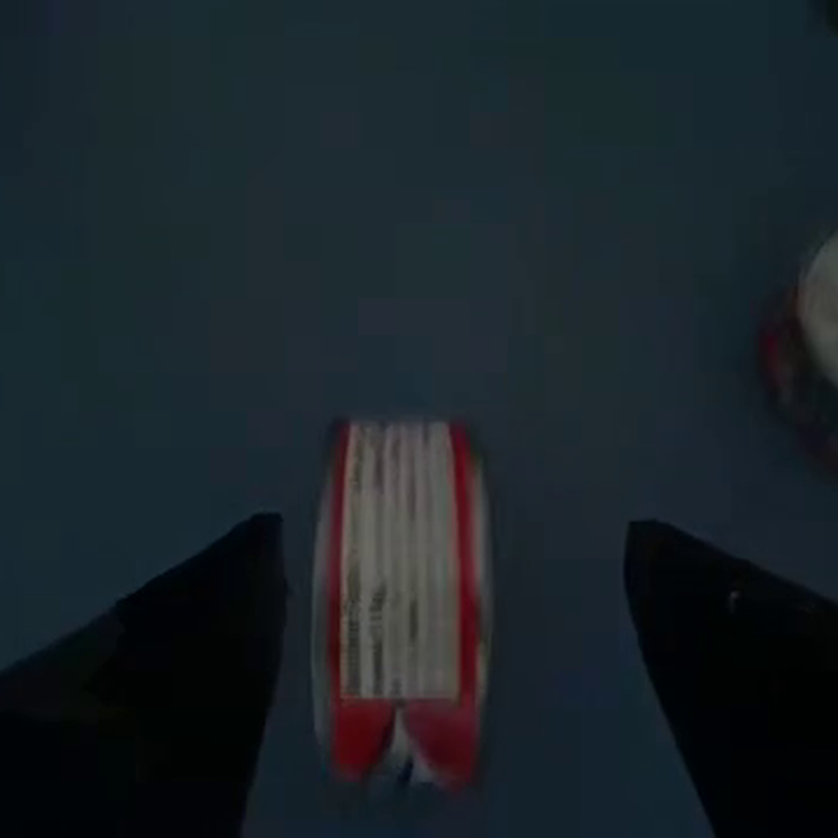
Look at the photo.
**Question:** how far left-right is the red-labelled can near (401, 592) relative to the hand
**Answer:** 1 cm to the left

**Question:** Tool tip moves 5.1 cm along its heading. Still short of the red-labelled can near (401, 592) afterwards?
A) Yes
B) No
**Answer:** B)

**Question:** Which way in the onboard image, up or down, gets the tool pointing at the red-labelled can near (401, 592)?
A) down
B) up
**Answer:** A)

